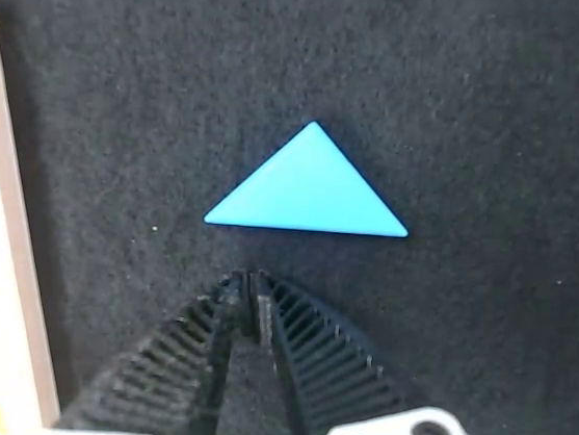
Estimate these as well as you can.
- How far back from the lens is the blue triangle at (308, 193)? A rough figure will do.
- It's roughly 11 cm from the lens.
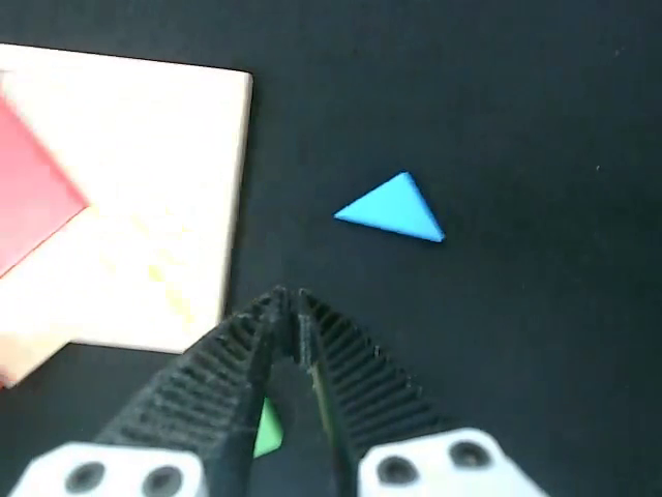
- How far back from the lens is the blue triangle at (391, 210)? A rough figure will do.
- It's roughly 20 cm from the lens.
